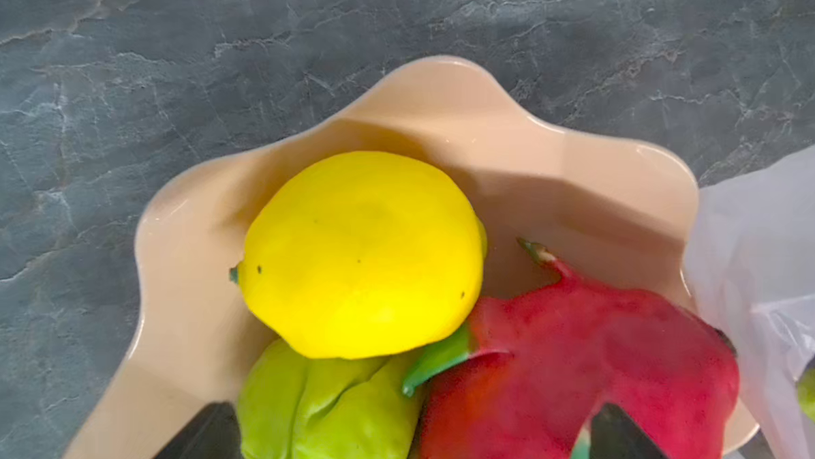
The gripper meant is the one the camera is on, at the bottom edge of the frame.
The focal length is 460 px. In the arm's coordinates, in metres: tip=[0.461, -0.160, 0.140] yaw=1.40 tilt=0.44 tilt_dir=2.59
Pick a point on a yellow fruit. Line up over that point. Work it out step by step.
Yellow fruit: at (361, 256)
Where the gripper would land: (378, 344)
Offset right in the picture ≈ -0.004 m
Offset up in the picture ≈ 0.025 m
Picture right, in the arm's axes = (cos(yaw), sin(yaw)) = (cos(1.40), sin(1.40)) = (0.170, 0.985)
Picture up, in the arm's axes = (-sin(yaw), cos(yaw)) = (-0.985, 0.170)
Move = offset right × picture right + offset up × picture up = -0.004 × (0.170, 0.985) + 0.025 × (-0.985, 0.170) = (-0.025, 0.000) m
Target = tip + move = (0.461, -0.160) + (-0.025, 0.000) = (0.436, -0.160) m
Distance to move = √((-0.025)² + 0.000²) = 0.025 m
Lined up to begin with (within 0.02 m)? 0.025 ≥ 0.02, so no
